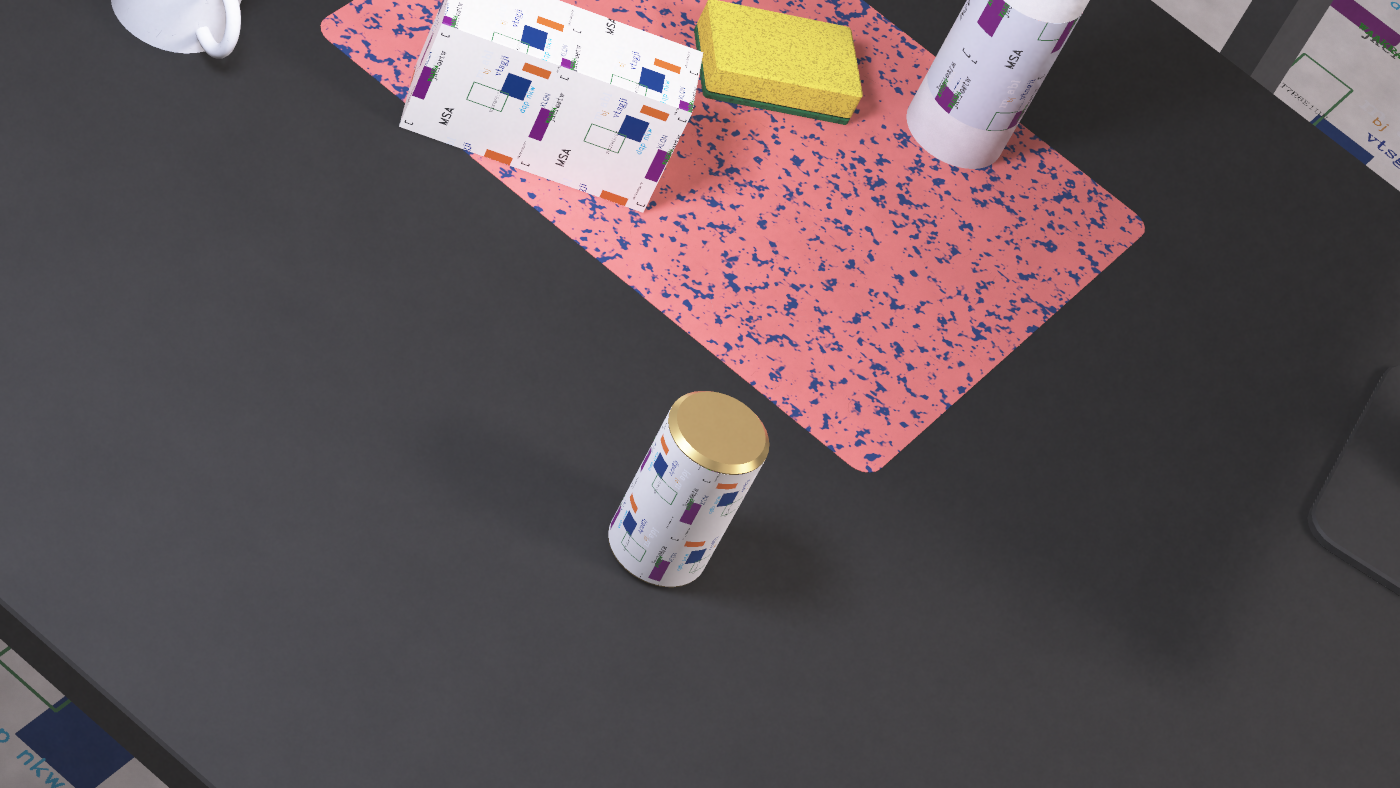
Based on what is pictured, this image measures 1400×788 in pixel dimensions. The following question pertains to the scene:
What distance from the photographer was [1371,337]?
280.8 cm

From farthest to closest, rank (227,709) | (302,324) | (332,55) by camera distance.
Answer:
(332,55)
(302,324)
(227,709)

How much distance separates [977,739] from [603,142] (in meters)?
0.49

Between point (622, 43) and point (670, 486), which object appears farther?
point (622, 43)

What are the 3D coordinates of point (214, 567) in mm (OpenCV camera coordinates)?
(-291, 104, 2283)

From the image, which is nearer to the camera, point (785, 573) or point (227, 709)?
point (227, 709)

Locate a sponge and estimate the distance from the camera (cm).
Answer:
(778, 62), 272.6 cm

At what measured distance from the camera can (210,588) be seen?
227.2cm

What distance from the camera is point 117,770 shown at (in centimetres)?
333.0

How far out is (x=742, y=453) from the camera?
91.57 inches

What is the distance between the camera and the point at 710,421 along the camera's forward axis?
233.4 cm

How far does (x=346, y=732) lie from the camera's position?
7.337ft

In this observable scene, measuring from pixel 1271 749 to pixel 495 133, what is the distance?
66.3cm

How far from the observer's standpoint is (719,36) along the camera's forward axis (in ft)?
8.93

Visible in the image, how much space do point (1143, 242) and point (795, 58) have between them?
0.958ft

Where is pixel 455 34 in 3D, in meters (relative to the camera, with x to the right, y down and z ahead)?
(-0.162, -0.239, 2.527)

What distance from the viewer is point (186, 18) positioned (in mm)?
2541

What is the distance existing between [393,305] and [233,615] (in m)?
0.30

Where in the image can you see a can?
(688, 488)
